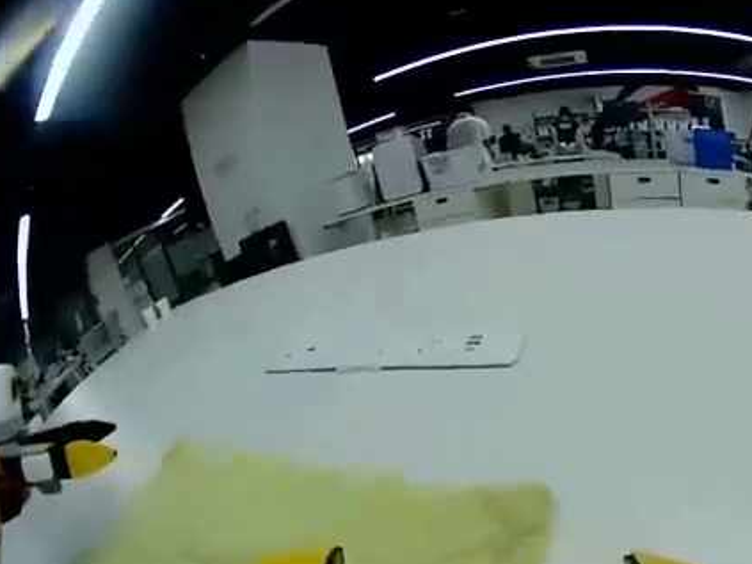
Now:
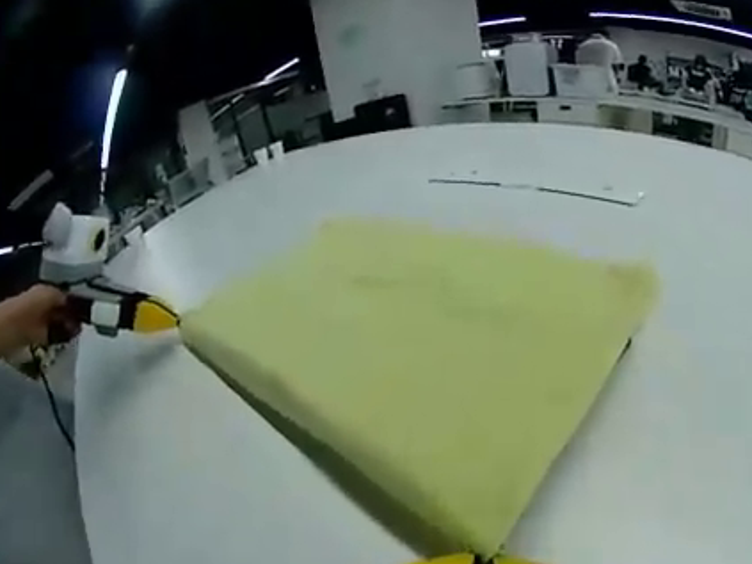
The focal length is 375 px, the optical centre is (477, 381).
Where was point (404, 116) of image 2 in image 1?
[288, 246]
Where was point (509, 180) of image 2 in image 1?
[348, 360]
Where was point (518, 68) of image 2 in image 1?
[388, 170]
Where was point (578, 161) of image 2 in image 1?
[441, 292]
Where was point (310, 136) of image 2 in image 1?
[210, 275]
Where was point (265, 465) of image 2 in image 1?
out of view
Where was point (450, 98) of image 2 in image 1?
[329, 217]
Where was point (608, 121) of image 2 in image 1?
[490, 202]
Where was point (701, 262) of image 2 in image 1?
[629, 478]
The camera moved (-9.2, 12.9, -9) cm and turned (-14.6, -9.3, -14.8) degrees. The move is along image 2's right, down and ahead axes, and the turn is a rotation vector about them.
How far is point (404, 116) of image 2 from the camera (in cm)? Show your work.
In image 1: (288, 246)
Lens distortion: too large to triangulate
Depth by eye ≈ 214.4 cm
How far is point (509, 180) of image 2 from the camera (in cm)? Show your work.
In image 1: (348, 360)
Lens distortion: too large to triangulate
Depth by eye ≈ 44.8 cm
